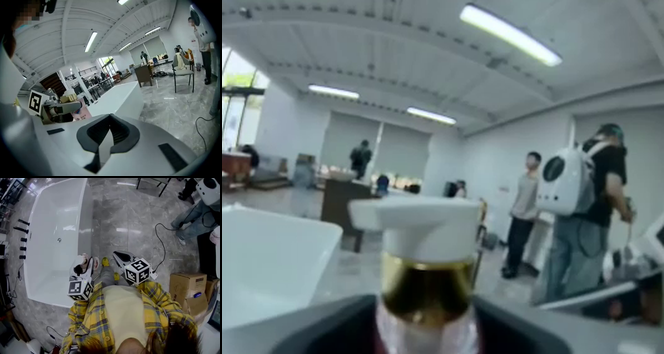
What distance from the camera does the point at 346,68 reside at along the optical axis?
3.415m

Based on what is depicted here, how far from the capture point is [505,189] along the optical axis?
3.764 meters

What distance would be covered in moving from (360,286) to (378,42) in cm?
335.4

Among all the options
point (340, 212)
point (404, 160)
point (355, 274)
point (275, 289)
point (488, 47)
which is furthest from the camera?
point (404, 160)

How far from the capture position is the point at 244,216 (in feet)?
2.293

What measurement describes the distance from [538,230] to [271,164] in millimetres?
6851

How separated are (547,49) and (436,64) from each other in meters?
1.920

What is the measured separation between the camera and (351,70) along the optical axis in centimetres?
351.9

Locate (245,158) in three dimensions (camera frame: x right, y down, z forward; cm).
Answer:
(-369.3, -50.3, 248.9)

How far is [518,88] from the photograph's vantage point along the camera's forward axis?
10.944 feet

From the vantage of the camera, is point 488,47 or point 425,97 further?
point 425,97

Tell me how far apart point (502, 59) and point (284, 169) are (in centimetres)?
611.5

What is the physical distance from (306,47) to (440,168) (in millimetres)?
4795

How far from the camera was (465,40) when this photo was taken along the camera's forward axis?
234.9 cm

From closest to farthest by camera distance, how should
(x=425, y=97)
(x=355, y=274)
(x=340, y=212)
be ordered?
(x=355, y=274) < (x=340, y=212) < (x=425, y=97)

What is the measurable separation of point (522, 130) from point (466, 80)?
1.522 metres

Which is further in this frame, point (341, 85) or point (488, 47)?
point (341, 85)

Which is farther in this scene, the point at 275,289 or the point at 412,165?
the point at 412,165

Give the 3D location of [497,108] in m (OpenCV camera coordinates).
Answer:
(1.275, -1.631, 4.394)

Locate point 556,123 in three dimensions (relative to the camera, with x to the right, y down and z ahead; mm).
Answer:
(1989, -971, 3107)

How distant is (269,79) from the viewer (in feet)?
10.583

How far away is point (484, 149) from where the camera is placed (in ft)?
16.632

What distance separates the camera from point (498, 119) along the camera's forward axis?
4.553m
